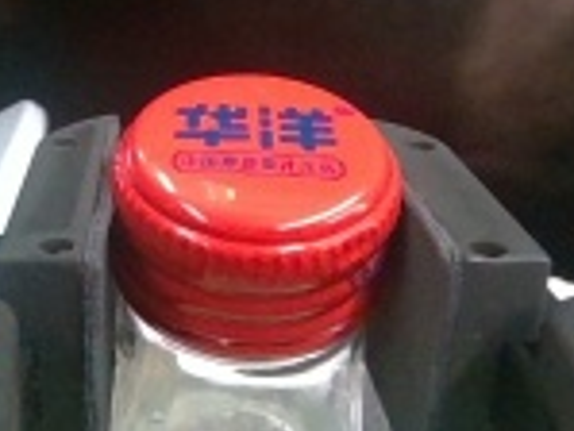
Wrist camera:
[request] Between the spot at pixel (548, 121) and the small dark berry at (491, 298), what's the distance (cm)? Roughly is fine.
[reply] no small dark berry visible
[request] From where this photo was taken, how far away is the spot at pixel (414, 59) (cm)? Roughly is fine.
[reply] 121
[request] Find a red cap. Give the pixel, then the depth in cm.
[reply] (260, 178), 9 cm
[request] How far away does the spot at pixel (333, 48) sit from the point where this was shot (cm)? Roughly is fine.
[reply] 123
